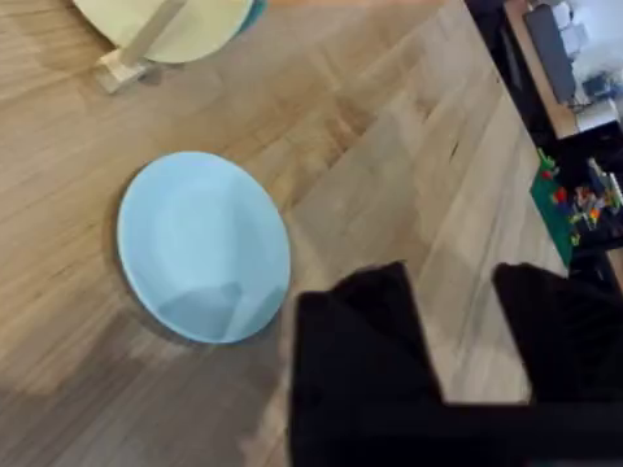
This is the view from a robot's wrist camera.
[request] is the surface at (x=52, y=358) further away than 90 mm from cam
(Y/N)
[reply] Y
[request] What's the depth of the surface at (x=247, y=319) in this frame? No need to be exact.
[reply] 283 mm
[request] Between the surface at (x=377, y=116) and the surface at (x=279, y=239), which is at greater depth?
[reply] The surface at (x=377, y=116)
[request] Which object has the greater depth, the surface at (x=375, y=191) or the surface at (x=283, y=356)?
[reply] The surface at (x=375, y=191)
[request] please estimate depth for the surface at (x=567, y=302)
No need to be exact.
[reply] 159 mm
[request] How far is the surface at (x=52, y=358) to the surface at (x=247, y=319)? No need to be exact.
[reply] 102 mm
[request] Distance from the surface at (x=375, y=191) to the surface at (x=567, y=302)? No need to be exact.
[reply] 282 mm
